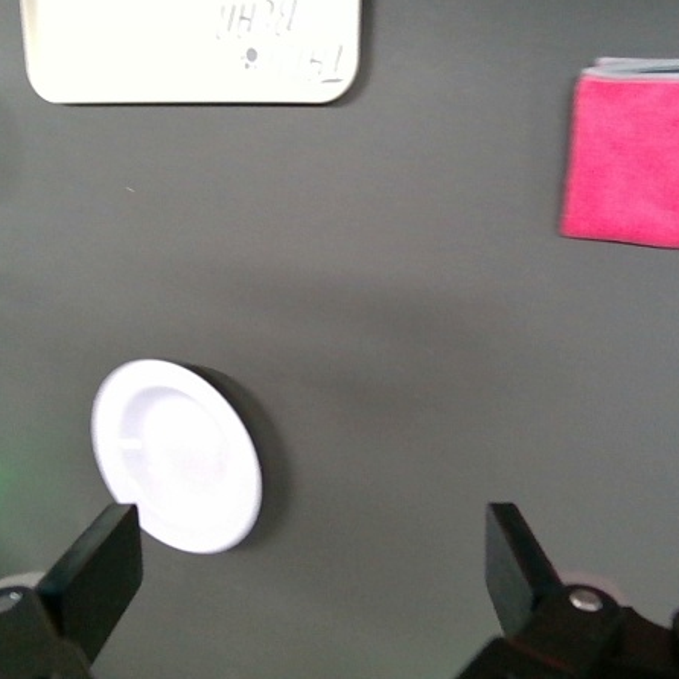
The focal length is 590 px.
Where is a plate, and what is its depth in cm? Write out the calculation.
Location: (172, 446)
Edge pixels: (106, 381), (249, 532)
Size in pixels = sqrt((249 - 106)**2 + (532 - 381)**2) = 208 px
Physical size ~ 22.4 cm
Distance from the camera = focal length * physical size / size in pixels = 590 * 22.4 / 208 = 63.5 cm
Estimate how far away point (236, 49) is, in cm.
52.3
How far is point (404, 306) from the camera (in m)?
0.514
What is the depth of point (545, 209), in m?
0.447
